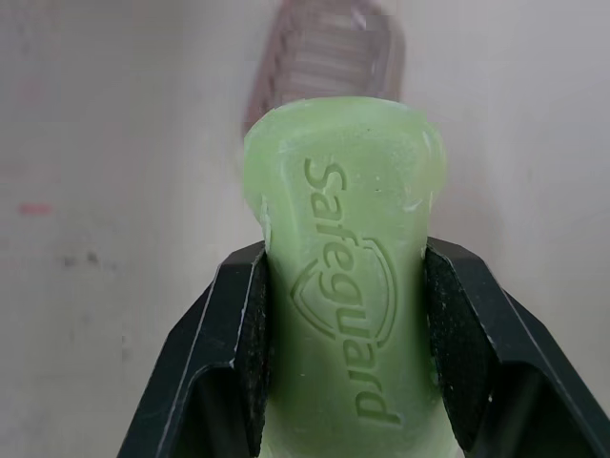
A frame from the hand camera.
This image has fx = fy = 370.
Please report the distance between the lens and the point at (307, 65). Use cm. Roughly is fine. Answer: Looks like 17 cm.
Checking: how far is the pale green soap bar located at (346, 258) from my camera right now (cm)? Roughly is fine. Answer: Roughly 8 cm from the viewpoint.
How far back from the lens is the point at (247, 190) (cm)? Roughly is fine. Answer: The camera is 9 cm from the point at (247, 190).
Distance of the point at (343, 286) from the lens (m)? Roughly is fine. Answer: Around 0.08 m.
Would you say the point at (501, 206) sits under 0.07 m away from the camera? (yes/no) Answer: No.
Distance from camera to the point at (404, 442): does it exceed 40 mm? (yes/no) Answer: Yes.
